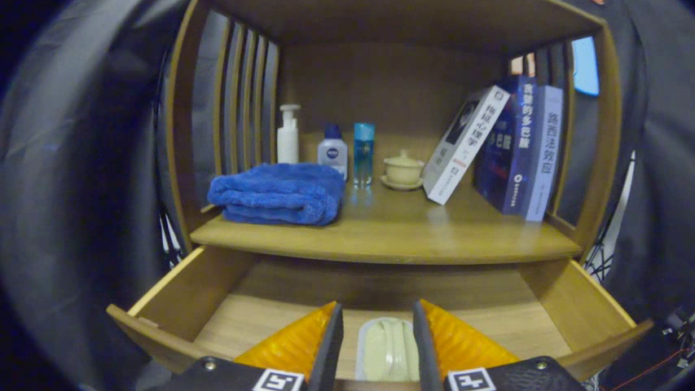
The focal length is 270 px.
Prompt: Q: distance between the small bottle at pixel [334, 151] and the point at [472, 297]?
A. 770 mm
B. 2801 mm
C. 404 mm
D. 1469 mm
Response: C

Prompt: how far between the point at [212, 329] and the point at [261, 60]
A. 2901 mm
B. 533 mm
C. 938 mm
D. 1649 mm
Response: B

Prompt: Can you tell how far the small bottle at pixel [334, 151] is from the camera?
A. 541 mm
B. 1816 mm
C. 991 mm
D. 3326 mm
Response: A

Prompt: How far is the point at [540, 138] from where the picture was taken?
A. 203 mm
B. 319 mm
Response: B

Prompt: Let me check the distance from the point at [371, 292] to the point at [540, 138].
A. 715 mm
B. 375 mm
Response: B

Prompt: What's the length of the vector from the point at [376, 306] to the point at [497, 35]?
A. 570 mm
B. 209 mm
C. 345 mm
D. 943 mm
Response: A

